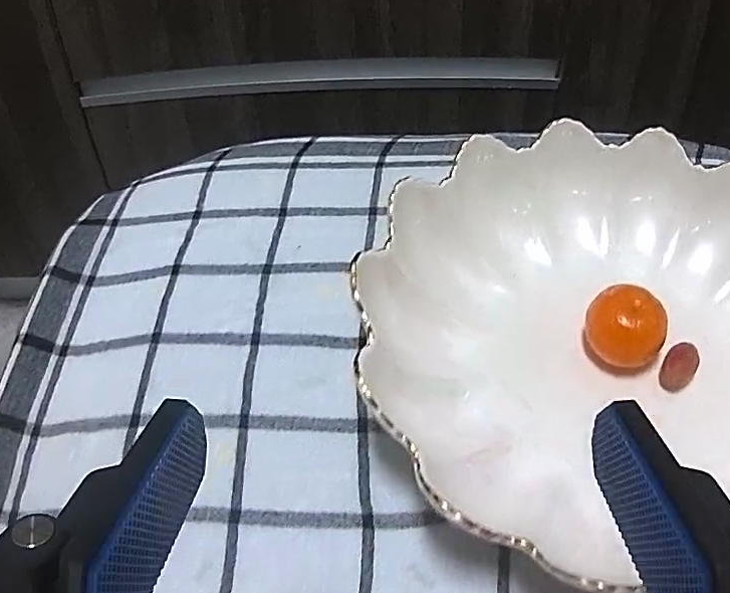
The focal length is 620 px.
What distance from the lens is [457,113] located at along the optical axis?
2.308 ft

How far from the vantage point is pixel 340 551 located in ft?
0.87

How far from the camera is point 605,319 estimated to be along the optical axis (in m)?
0.30

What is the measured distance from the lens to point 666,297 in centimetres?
34.6

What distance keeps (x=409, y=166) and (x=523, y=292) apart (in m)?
0.14

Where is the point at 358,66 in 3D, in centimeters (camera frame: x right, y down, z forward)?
(-0.8, -25.9, 66.6)

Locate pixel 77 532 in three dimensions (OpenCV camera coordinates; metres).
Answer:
(-0.040, 0.034, 0.076)

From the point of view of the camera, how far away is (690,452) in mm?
277

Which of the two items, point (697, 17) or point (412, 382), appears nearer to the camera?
point (412, 382)

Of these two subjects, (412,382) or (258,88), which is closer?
(412,382)

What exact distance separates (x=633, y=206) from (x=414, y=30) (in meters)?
0.38

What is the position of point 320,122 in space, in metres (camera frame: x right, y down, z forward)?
(-0.054, -0.207, 0.717)

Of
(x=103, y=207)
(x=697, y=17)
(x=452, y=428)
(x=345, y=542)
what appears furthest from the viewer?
(x=697, y=17)

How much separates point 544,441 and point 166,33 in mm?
594

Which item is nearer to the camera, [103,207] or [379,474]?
[379,474]

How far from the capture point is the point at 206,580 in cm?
25.5

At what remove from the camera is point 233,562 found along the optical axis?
26.2 cm

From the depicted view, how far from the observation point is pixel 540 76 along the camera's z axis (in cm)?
66.2

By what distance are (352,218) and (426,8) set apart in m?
0.33

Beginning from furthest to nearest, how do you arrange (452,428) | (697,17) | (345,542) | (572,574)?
1. (697,17)
2. (452,428)
3. (345,542)
4. (572,574)

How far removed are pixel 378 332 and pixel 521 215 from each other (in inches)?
5.39

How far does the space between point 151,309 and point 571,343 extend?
9.76 inches

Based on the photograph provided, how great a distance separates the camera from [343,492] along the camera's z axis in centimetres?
28.5
